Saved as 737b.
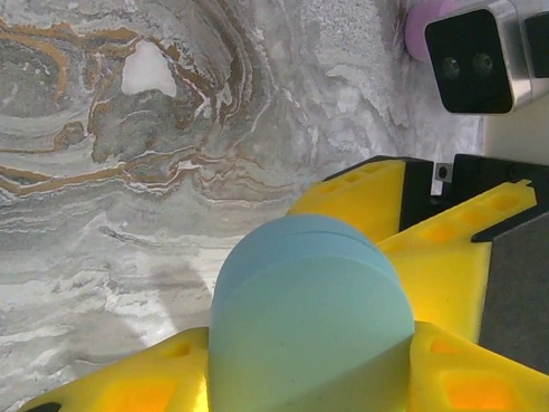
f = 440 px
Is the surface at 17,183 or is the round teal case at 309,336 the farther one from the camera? surface at 17,183
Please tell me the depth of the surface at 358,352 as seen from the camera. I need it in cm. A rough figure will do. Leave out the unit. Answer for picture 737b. 8
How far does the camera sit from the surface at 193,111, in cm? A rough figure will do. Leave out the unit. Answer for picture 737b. 16
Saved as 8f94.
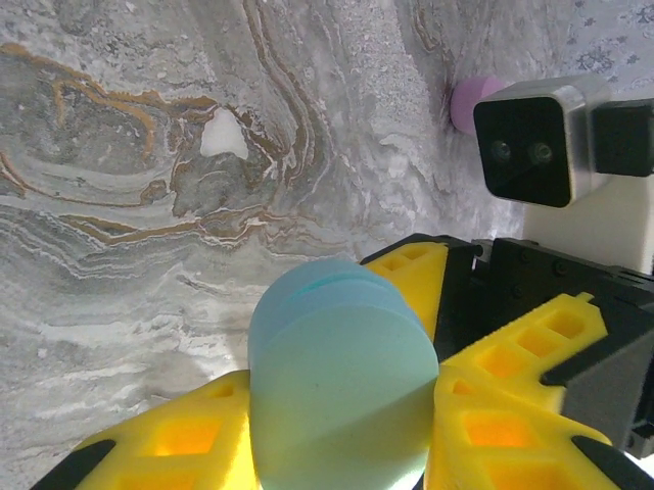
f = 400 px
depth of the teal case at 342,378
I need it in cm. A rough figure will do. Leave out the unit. 8
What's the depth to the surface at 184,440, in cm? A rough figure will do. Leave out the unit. 7
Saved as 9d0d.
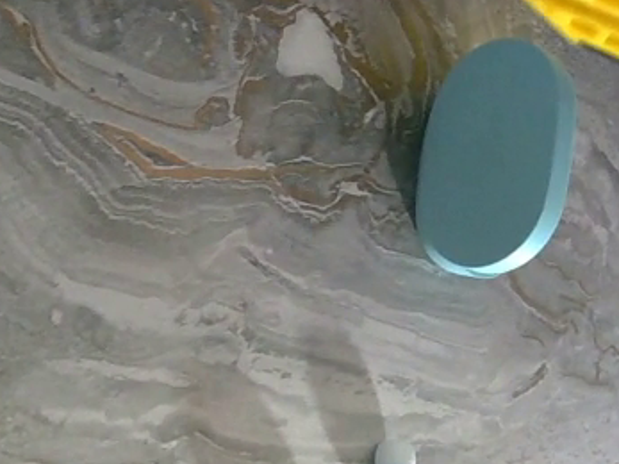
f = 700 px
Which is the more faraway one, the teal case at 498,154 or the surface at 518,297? surface at 518,297
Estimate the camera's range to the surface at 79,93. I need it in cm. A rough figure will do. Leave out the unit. 15
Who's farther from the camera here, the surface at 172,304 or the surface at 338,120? surface at 338,120
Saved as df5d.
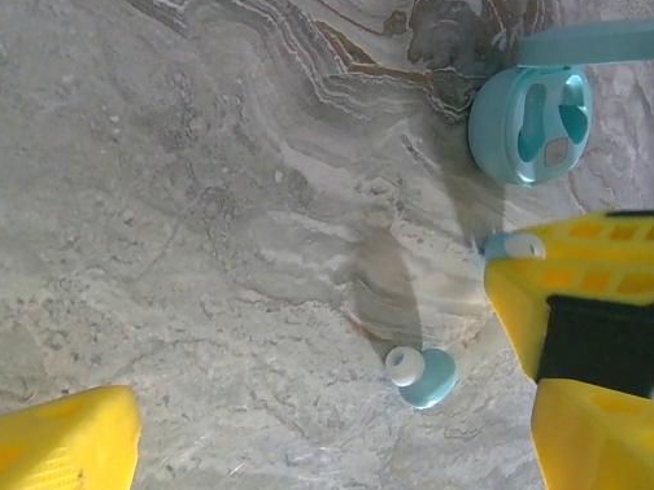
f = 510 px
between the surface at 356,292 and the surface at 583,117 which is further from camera surface at 583,117
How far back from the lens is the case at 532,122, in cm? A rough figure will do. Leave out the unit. 17
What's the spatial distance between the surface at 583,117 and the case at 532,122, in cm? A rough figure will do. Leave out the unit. 3
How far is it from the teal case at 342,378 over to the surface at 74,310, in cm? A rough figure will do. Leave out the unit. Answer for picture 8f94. 9
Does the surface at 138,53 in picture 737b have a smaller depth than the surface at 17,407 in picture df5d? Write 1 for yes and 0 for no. 0
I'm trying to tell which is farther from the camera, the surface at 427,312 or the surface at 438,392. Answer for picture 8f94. surface at 427,312
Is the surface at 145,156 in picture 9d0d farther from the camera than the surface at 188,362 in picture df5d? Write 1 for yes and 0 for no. 1
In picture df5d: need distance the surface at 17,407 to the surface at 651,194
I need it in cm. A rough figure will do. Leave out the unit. 32
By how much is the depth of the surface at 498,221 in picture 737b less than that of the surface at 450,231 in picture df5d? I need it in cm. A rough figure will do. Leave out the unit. 6
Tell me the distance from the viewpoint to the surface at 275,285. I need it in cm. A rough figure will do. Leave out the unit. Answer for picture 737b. 8
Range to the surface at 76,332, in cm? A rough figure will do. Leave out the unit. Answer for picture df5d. 10
